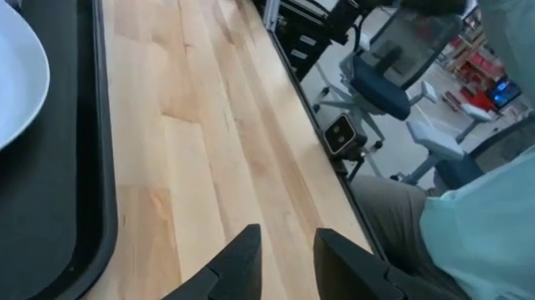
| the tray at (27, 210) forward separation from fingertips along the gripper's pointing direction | 8.7 cm |
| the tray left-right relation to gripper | left |
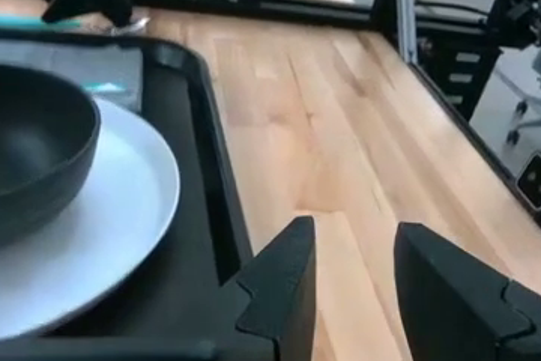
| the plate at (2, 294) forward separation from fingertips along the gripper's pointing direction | 11.4 cm |
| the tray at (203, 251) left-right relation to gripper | left |
